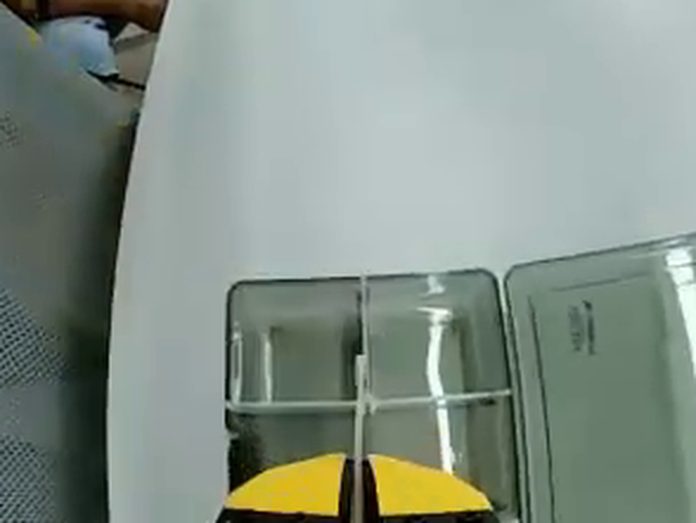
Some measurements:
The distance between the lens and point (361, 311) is 21.4 cm.
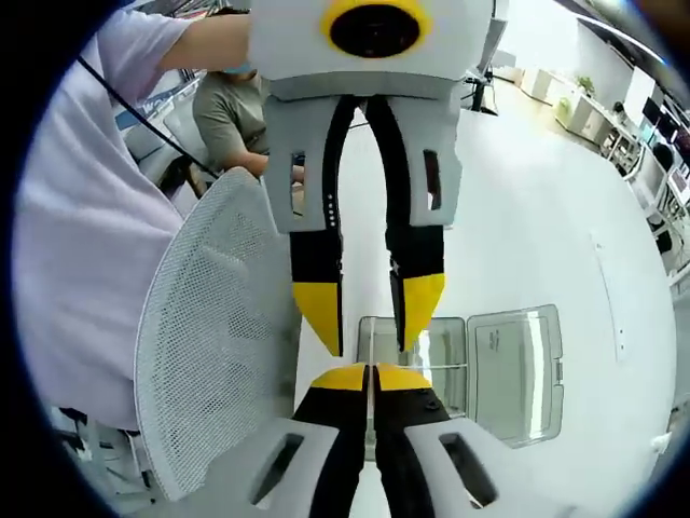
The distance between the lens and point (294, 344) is 30.3 cm.
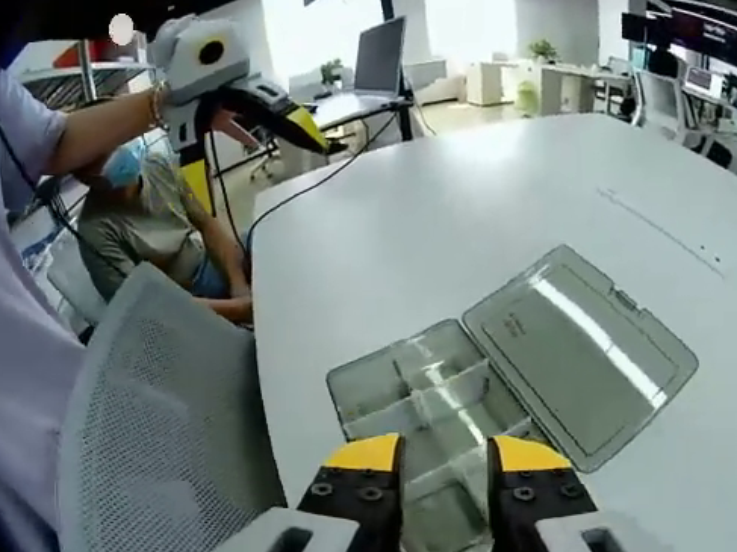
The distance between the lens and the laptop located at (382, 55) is 77.7 cm.
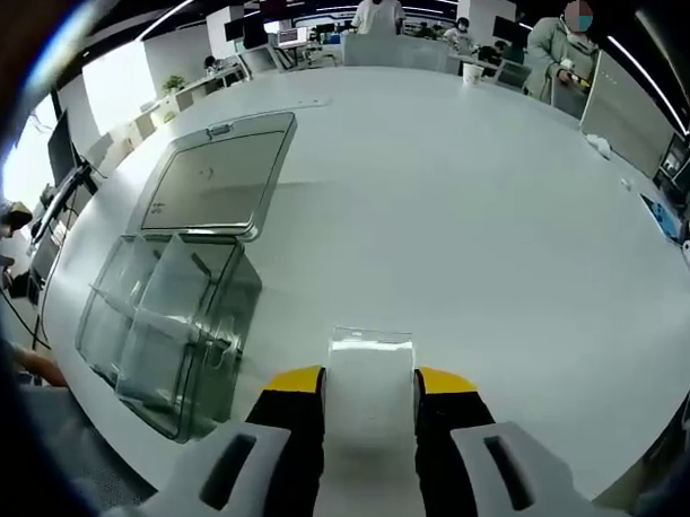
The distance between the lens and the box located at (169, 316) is 9.6 cm.
